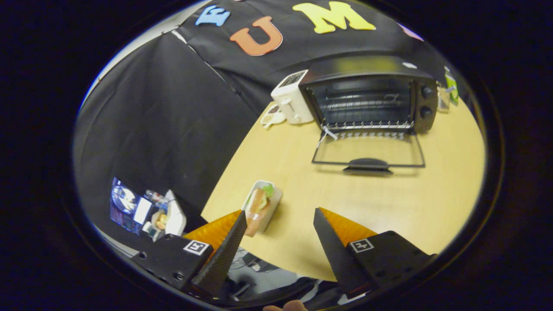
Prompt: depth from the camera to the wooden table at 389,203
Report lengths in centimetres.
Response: About 19.2 centimetres from the camera.

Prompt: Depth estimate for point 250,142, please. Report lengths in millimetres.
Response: That's 579 millimetres.

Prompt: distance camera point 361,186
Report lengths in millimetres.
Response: It's 247 millimetres away.

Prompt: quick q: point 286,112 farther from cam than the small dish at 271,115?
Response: no

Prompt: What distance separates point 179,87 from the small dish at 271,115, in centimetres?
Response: I'd say 64.7 centimetres.

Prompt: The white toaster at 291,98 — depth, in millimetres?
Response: It's 372 millimetres away.

